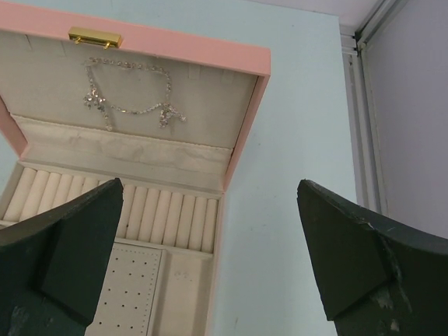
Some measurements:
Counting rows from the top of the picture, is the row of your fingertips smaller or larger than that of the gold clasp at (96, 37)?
larger
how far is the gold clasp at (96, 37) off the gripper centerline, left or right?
7.2 centimetres to the left
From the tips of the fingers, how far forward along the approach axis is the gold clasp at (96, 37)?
9.5 centimetres
